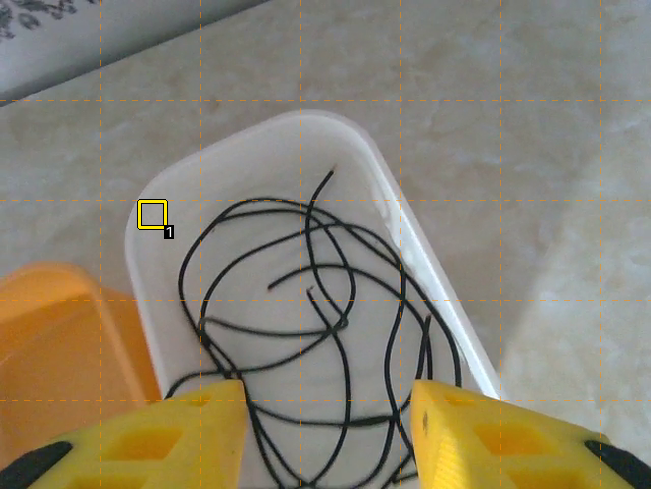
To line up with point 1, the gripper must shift left.
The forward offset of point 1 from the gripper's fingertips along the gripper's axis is 16.9 centimeters.
